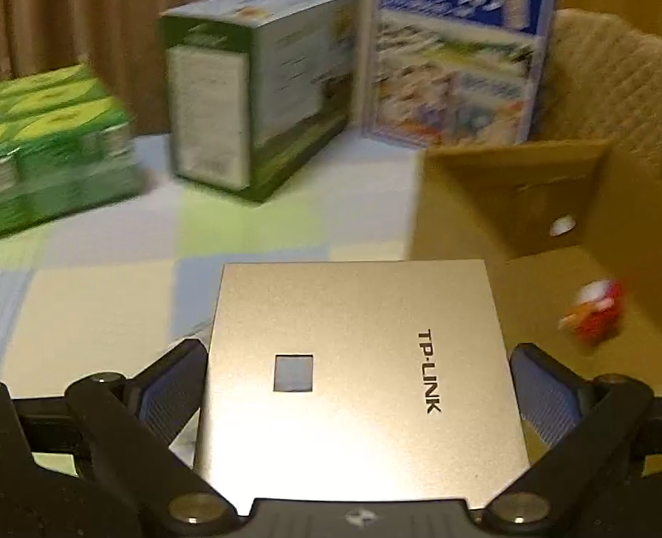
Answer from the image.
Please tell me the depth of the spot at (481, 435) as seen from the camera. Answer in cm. 12.7
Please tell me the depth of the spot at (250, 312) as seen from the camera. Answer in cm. 15.7
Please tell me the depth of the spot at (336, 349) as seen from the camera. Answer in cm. 14.7
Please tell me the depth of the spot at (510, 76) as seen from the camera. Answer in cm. 62.0
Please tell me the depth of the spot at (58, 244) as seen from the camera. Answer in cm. 51.8
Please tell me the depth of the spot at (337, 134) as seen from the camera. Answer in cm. 75.5
